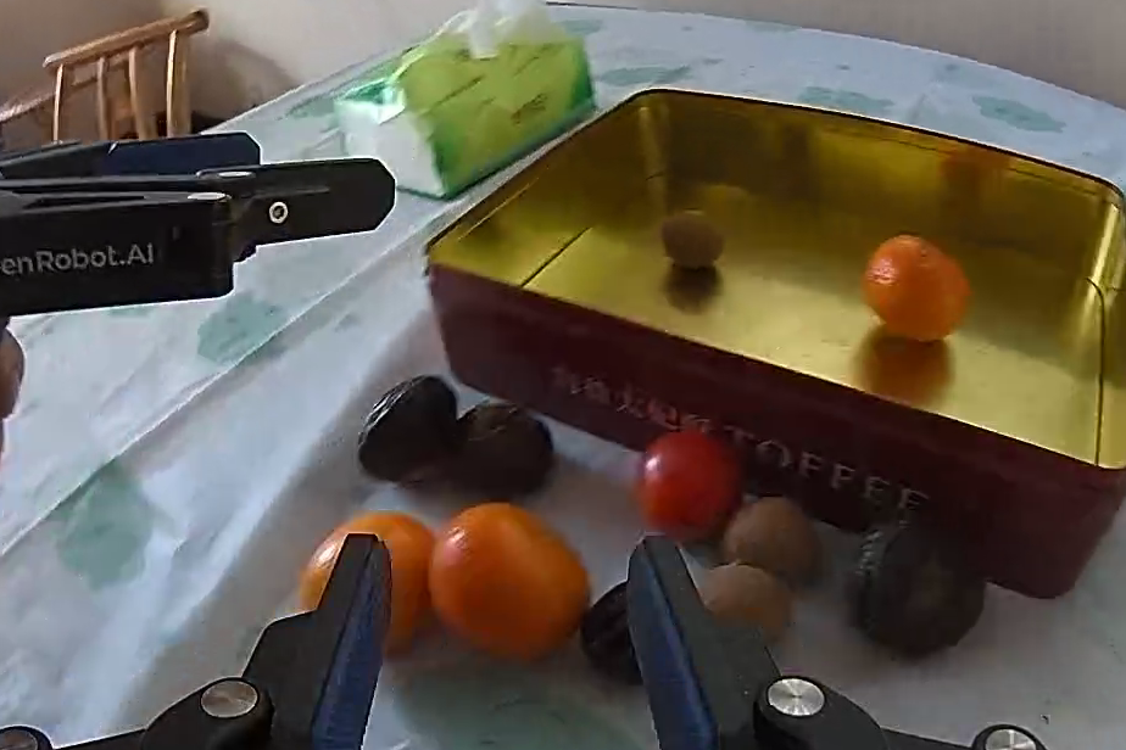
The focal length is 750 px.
<question>Imagine showing someone this image flipped left-to-right; which object would they see farther right, the green tissue pack or the small brown fruit at [769, 533]? Answer in JSON.</question>
<answer>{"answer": "the green tissue pack"}</answer>
<question>If they were matching objects, which would take up more pixels in this wrist-camera shot, the large orange at [506, 582] or the green tissue pack? Answer in JSON.</question>
<answer>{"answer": "the large orange"}</answer>
<question>For someone standing behind the camera and looking the same way, is the small brown fruit at [769, 533] to their right or left? Answer in JSON.</question>
<answer>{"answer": "right"}</answer>
<question>If the gripper traveled in a straight line from the camera to each object, which trip would be longer, the green tissue pack or the small dark round fruit at [411, 435]? Answer in JSON.</question>
<answer>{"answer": "the green tissue pack"}</answer>
